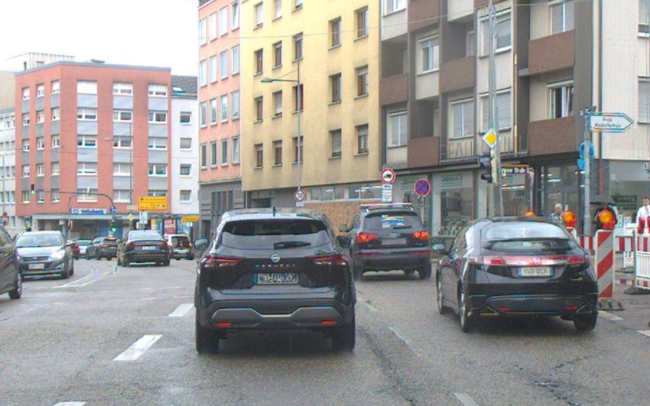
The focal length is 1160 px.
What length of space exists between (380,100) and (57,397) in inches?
1821

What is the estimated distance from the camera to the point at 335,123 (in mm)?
60700

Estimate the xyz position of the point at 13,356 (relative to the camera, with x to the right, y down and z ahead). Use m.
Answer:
(-3.58, 1.69, 13.27)

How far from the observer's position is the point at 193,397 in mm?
10079

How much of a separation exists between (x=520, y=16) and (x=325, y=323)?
34116 millimetres

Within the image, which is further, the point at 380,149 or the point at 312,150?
the point at 312,150

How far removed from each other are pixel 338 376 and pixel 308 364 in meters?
0.97

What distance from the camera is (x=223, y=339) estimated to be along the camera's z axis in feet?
42.1

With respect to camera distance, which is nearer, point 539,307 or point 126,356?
point 126,356

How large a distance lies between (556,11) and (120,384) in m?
35.1

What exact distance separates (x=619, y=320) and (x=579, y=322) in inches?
89.5

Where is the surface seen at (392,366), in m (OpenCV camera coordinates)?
(0.71, 1.65, 12.21)

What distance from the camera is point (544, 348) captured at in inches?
527

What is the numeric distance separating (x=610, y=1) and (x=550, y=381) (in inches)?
1270

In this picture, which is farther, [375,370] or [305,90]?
[305,90]

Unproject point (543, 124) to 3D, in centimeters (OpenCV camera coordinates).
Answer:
(798, -274, 4265)

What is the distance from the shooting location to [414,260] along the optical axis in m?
27.3

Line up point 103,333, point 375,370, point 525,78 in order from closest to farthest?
point 375,370 → point 103,333 → point 525,78

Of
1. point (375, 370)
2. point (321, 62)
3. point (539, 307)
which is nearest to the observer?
point (375, 370)

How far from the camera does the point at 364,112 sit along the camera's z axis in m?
57.2

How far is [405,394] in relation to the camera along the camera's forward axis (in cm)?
1013

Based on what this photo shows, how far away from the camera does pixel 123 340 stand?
584 inches

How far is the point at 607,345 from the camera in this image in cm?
1372
